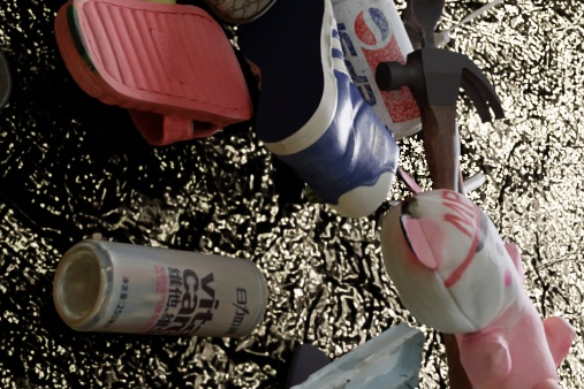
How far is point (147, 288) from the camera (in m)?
0.634
